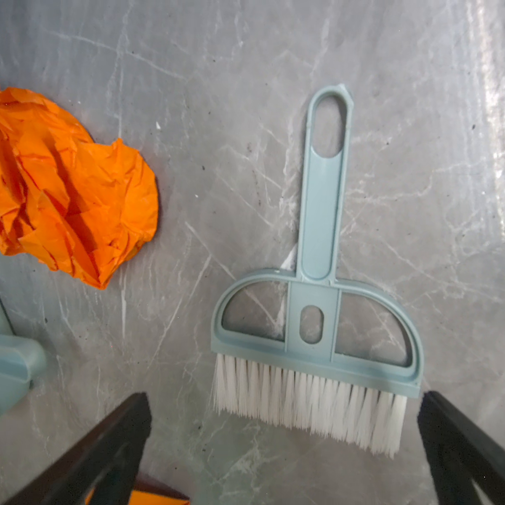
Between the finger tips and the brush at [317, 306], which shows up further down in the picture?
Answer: the finger tips
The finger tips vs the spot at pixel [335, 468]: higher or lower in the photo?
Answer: higher
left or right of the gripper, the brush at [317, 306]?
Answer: right
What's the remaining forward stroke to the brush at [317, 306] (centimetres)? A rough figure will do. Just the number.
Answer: 5
